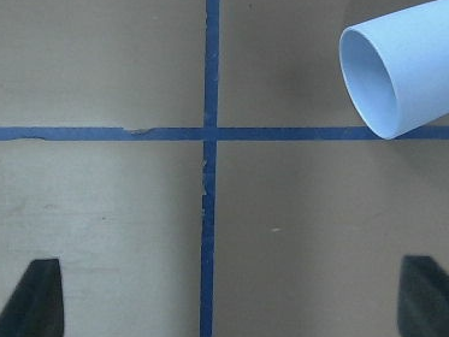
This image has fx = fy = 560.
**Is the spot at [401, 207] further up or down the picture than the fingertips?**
up

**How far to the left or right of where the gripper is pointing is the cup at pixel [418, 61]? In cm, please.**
right 12.0 centimeters

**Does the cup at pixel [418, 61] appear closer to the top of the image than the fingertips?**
yes

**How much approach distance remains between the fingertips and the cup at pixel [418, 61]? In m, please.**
~0.191 meters

